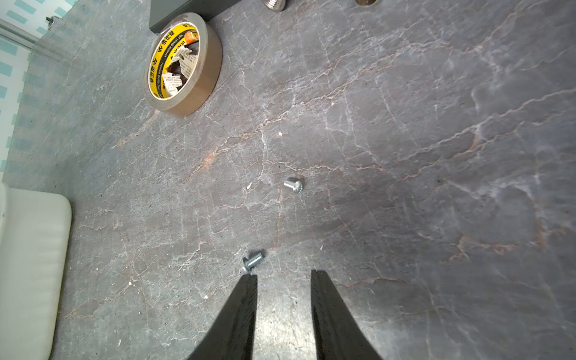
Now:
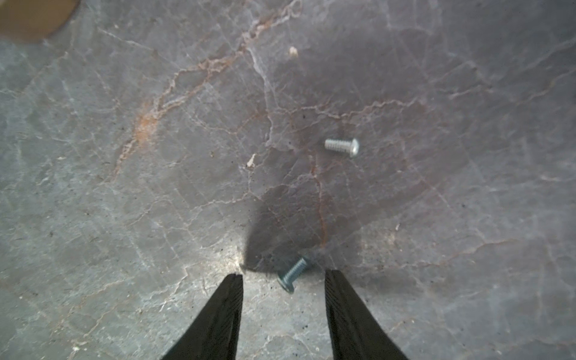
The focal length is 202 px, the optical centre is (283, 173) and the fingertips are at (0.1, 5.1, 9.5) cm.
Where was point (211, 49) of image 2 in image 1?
[245, 129]
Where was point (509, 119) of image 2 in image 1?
[394, 188]
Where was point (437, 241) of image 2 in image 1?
[347, 266]
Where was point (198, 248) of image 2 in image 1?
[210, 232]
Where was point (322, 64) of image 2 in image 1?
[292, 142]
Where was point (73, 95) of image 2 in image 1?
[185, 140]
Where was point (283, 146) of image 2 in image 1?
[266, 181]
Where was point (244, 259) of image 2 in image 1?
[231, 246]
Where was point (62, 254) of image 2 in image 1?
[149, 219]
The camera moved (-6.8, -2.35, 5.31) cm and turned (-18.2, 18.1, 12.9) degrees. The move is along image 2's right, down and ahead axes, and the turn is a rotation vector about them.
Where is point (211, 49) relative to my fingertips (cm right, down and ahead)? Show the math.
Match in image 1: (245, 129)
Lens distortion: small
Without the rotation = (245, 129) rotated by (18.2, -18.1, -12.9) degrees = (141, 63)
Disparity in x = 141 - 211 = -70 px
Pixels from centre = 141 - 283 = -142 px
Depth = (focal length * move right - pixels from centre * move ahead) / disparity = (202 * (-6.8) - (-142) * 5.31) / (-70) = (-1373.6 - (-754.02)) / (-70) = -619.58 / (-70) = 8.9 cm
Right of the camera ≈ -3.2 cm
Down from the camera ≈ -5.1 cm
Offset = (right, down, depth) - fingertips = (-3.2, -5.1, 8.9) - (0.1, 5.1, 9.5) = (-3.3, -10.2, -0.6) cm
Between the fingers? no
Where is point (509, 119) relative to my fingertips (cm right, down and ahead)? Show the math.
Match in image 1: (394, 188)
Lens distortion: small
Without the rotation = (394, 188) rotated by (18.2, -18.1, -12.9) degrees = (318, 108)
Disparity in x = 318 - 509 = -191 px
Pixels from centre = 318 - 283 = 35 px
Depth = (focal length * move right - pixels from centre * move ahead) / disparity = (202 * (-6.8) - 35 * 5.31) / (-191) = (-1373.6 - 185.85) / (-191) = -1559.45 / (-191) = 8.2 cm
Right of the camera ≈ 9.2 cm
Down from the camera ≈ -2.0 cm
Offset = (right, down, depth) - fingertips = (9.2, -2.0, 8.2) - (0.1, 5.1, 9.5) = (9.1, -7.1, -1.3) cm
Between the fingers? no
